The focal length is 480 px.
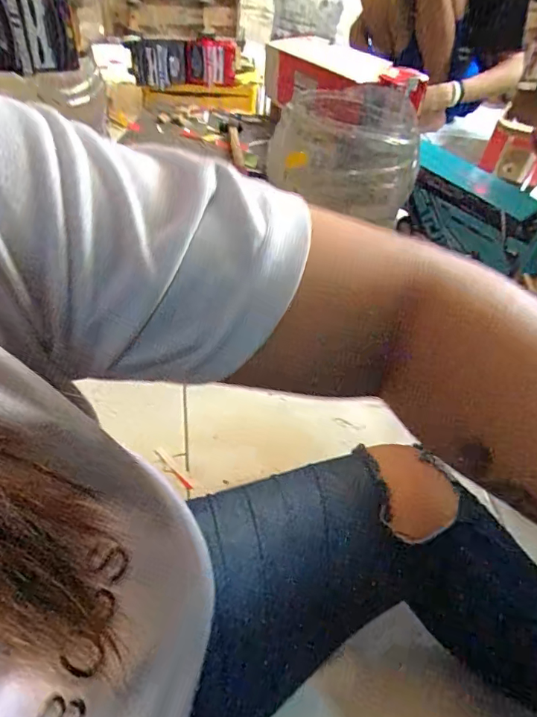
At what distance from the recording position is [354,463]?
0.480 m

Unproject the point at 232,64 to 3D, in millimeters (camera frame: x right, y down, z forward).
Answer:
(-102, -816, 1312)

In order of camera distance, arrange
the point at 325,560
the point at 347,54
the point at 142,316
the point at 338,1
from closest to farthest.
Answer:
the point at 142,316
the point at 325,560
the point at 347,54
the point at 338,1

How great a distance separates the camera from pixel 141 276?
0.551ft

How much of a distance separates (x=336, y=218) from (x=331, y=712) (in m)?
0.506

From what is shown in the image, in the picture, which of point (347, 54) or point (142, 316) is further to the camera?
point (347, 54)

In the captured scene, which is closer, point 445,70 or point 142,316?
point 142,316

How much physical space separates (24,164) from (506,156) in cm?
142.9

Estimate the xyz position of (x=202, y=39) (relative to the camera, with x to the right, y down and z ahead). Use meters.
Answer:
(-0.179, -0.858, 1.266)

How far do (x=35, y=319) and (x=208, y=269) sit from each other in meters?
0.063

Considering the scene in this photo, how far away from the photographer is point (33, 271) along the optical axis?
0.500ft

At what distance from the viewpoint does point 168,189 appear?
0.576 feet

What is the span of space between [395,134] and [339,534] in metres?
0.560

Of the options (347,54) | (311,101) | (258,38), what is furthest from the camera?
(258,38)

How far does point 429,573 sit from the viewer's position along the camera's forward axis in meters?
0.439

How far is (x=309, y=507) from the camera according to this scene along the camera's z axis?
448mm

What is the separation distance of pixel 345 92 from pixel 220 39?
0.691 m

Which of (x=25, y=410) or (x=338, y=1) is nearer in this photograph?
(x=25, y=410)

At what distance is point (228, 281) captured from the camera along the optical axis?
0.575ft

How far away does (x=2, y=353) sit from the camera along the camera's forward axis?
0.498 ft

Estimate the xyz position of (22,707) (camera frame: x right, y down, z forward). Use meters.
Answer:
(-0.077, 0.109, 0.149)

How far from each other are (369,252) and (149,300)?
0.338 ft

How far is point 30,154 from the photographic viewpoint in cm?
15.0
